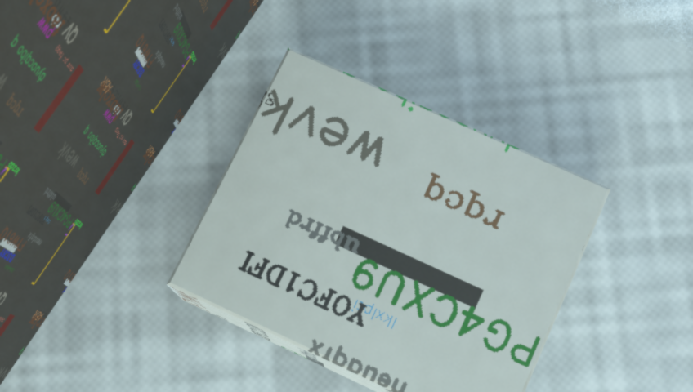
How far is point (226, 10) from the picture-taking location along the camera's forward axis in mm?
295

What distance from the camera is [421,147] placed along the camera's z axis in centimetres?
27.9

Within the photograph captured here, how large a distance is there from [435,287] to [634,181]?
0.244 ft

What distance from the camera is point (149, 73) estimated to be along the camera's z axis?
269mm

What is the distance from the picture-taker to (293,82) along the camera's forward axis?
0.284m

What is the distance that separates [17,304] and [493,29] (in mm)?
155

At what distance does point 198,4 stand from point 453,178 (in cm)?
7.9

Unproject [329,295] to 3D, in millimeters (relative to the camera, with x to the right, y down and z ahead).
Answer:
(-4, 25, 270)

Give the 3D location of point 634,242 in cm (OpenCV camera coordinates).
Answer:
(8.1, 1.3, 30.1)

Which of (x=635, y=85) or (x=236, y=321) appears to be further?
(x=635, y=85)

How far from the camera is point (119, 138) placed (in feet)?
0.900

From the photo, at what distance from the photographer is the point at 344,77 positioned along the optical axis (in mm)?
284

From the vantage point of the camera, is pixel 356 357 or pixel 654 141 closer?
pixel 356 357

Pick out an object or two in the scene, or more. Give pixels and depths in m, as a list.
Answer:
- box (387, 238): 0.273 m

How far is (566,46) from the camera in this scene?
316mm

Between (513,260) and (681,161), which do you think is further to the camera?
(681,161)

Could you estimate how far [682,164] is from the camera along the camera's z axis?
0.307 m
